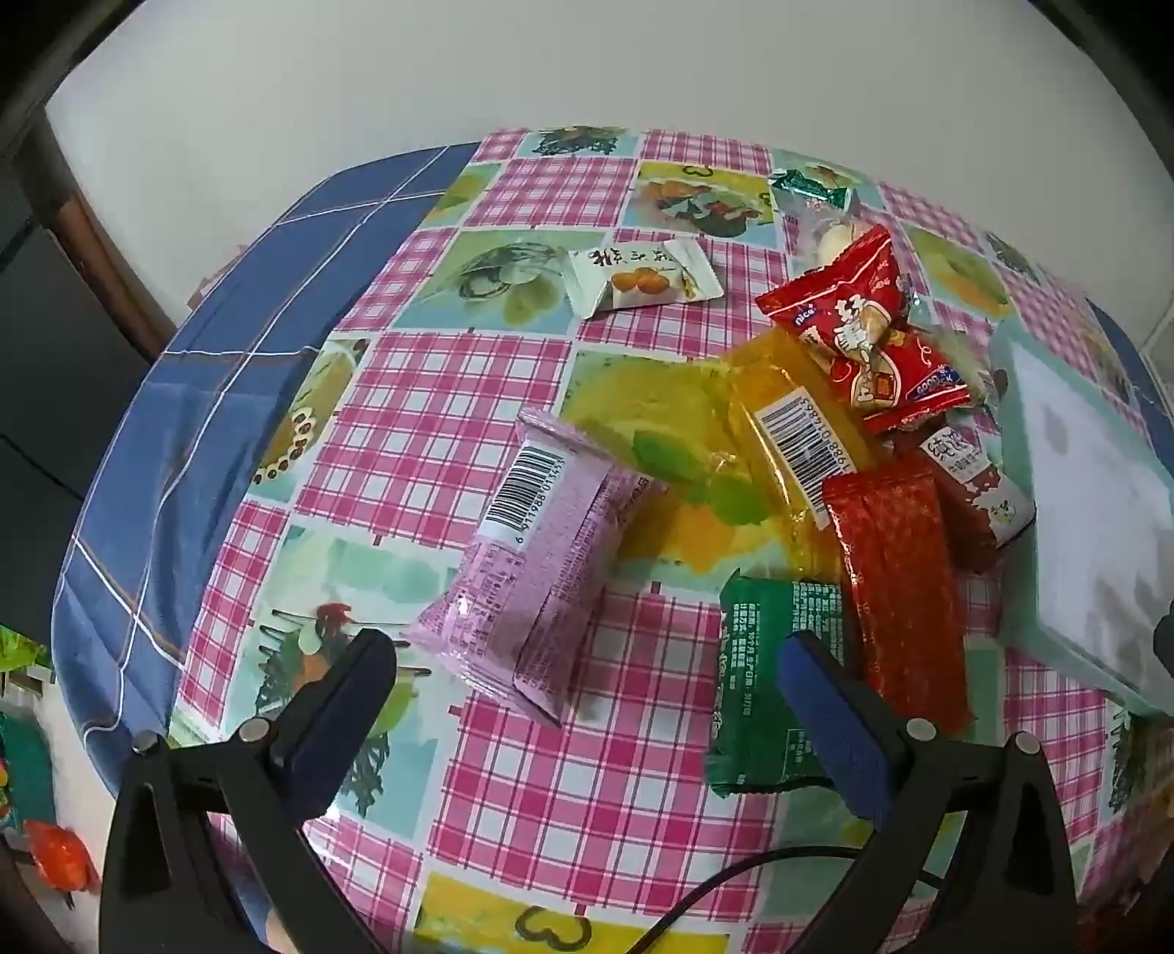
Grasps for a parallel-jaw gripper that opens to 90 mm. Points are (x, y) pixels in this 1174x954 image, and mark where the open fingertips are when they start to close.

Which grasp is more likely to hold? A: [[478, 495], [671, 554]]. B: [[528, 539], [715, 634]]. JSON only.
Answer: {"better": "A", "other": "finger_hits_object"}

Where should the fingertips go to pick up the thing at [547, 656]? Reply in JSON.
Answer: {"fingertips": [[471, 504], [643, 622]]}

